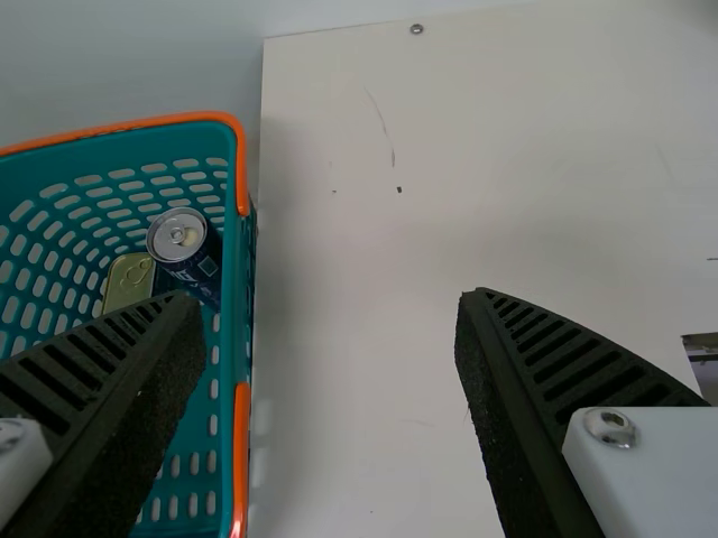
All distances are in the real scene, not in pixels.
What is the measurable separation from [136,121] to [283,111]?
0.450 feet

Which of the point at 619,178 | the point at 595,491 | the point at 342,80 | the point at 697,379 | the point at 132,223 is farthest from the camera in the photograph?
the point at 132,223

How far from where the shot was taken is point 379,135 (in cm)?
41.6

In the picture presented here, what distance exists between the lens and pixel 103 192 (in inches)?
17.87

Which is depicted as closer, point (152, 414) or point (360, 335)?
point (152, 414)

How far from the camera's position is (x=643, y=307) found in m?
0.324

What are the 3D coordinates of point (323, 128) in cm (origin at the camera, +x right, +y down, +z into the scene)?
(-3.4, -13.1, 42.6)

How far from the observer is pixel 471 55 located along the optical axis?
44.8cm

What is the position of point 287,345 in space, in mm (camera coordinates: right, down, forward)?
(-55, 65, 338)

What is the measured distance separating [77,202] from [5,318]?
133 millimetres

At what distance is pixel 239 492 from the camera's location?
237 millimetres

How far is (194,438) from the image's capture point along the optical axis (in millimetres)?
453

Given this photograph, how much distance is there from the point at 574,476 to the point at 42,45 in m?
0.623

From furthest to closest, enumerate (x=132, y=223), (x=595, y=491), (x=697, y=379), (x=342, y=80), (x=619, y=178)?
(x=132, y=223) > (x=342, y=80) > (x=619, y=178) > (x=697, y=379) > (x=595, y=491)

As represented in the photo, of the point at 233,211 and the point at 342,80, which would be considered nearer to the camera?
the point at 233,211

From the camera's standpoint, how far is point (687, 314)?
319mm

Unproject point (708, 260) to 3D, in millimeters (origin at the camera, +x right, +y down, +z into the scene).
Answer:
(270, -1, 335)

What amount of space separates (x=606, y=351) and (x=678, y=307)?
0.301 meters

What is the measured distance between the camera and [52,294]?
0.445 metres

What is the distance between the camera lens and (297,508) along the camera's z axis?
0.291 m

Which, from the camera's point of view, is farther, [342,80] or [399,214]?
[342,80]

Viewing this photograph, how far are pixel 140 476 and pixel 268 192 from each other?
33.8cm

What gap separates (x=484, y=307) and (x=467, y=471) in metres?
0.225
